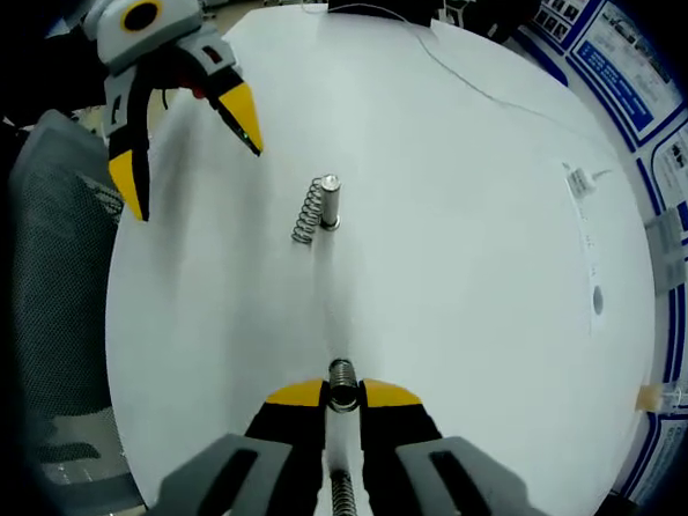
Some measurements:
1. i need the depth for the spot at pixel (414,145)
Roughly 21.3 cm.
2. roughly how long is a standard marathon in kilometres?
about 42 km
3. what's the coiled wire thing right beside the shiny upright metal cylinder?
it's a metal spring.
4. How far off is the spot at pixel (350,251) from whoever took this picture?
18.0 cm or so.
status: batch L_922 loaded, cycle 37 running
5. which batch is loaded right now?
batch L_922 is loaded.
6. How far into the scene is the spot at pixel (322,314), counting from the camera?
It's 16.7 cm away.
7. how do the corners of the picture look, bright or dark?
dark, almost black
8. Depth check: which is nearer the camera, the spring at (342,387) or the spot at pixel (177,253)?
The spring at (342,387), I think.
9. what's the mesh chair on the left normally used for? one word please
sitting
